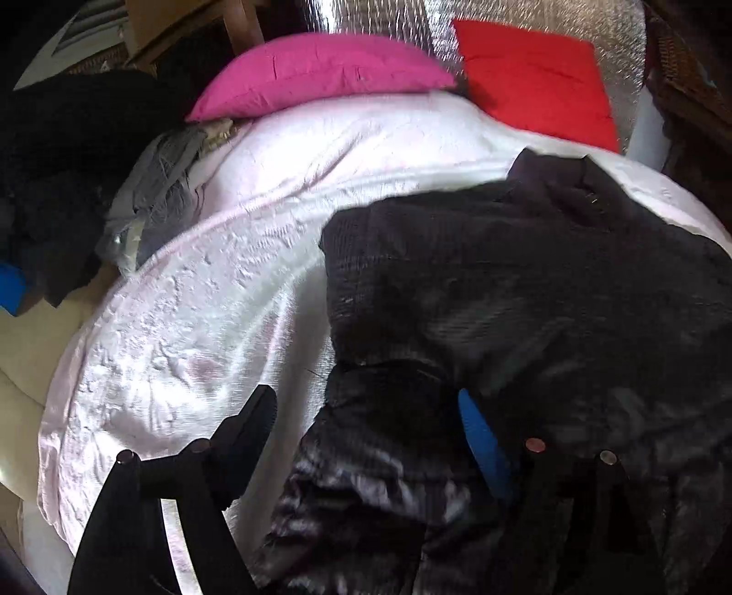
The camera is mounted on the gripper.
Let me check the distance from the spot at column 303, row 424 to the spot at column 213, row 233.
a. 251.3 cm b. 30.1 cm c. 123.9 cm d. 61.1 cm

b

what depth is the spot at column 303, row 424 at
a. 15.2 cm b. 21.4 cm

a

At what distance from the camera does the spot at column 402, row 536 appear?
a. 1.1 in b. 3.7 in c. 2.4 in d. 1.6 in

b

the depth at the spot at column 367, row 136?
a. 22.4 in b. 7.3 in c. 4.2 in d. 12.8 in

d

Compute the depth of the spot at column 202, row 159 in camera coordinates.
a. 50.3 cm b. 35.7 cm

b

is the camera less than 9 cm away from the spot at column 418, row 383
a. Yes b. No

b

